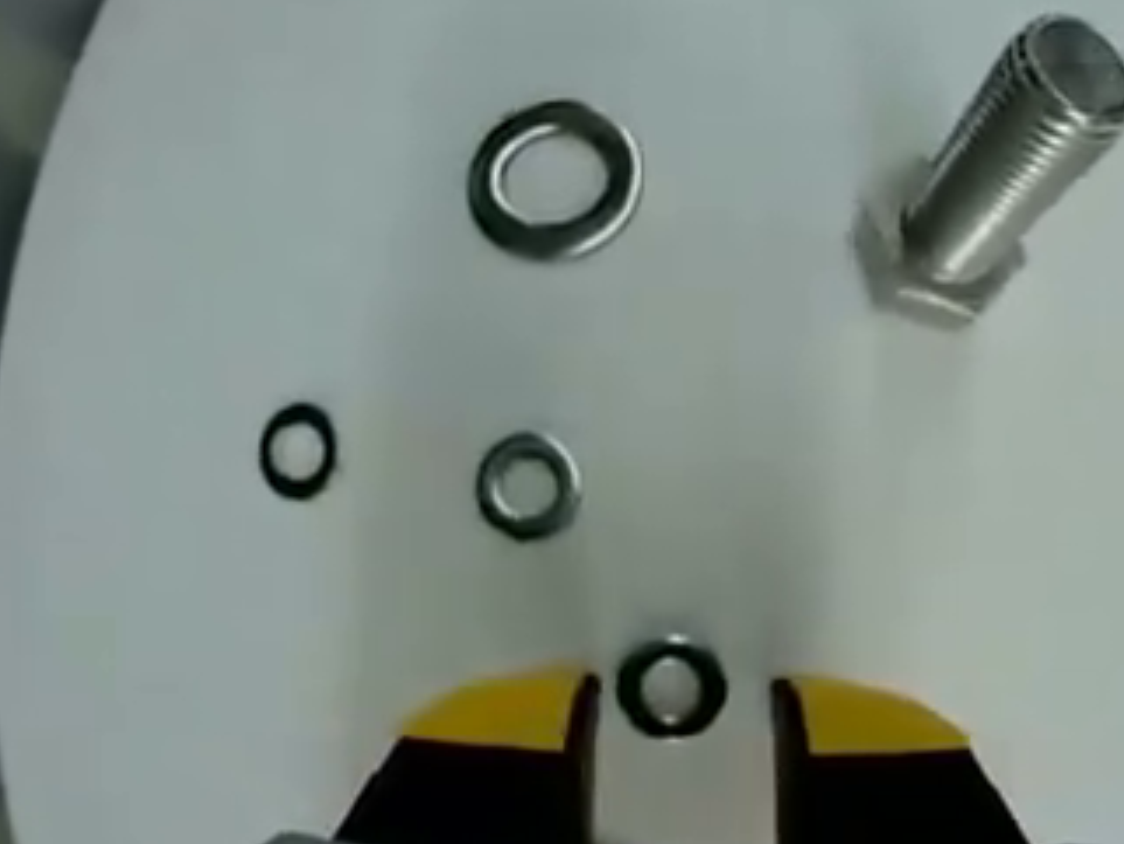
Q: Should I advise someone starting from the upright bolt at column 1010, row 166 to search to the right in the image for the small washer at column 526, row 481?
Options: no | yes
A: no
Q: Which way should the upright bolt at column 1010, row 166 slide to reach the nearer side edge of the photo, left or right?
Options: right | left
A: right
